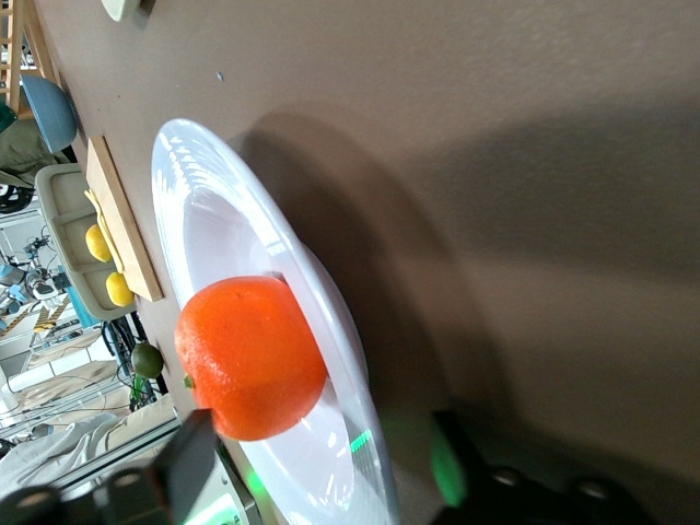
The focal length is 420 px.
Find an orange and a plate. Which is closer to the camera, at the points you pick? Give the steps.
Orange: pixel (248, 354), depth: about 16.7 cm
Plate: pixel (324, 470), depth: about 21.2 cm
Compare the depths: 16.7 < 21.2
Closer to the camera: orange
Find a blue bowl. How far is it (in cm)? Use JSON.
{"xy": [51, 108], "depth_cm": 72.5}
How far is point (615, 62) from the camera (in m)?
0.070
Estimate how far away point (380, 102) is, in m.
0.119
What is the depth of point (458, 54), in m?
0.093
